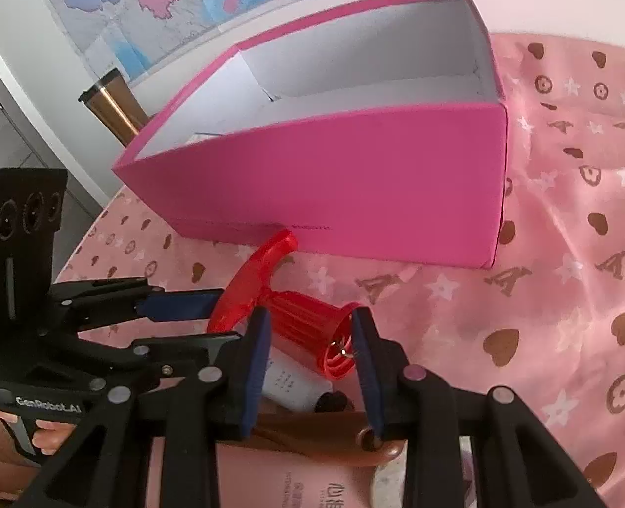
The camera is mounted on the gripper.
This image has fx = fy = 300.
Q: Pixel (211, 156) vs pixel (512, 25): is the first one nearer the camera?
A: yes
Q: what's the real distance pixel (461, 191) to pixel (484, 236)
[m]
A: 0.033
Q: What distance separates pixel (226, 377) from the camera? [m]
A: 0.078
